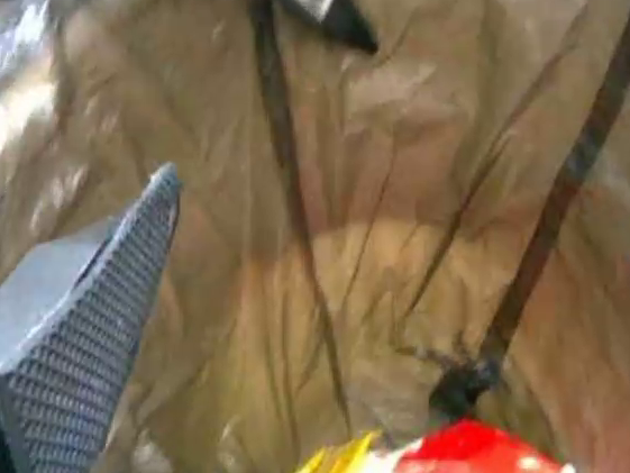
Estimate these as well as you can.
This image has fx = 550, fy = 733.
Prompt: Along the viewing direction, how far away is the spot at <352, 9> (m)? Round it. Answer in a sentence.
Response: From the lens, the spot at <352, 9> is about 0.23 metres away.

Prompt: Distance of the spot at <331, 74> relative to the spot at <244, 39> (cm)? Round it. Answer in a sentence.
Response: The spot at <244, 39> and the spot at <331, 74> are 4 centimetres apart.

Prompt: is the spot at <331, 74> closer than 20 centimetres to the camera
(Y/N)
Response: N

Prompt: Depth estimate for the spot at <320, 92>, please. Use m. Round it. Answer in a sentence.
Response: The spot at <320, 92> appears at a camera distance of 0.26 metres.

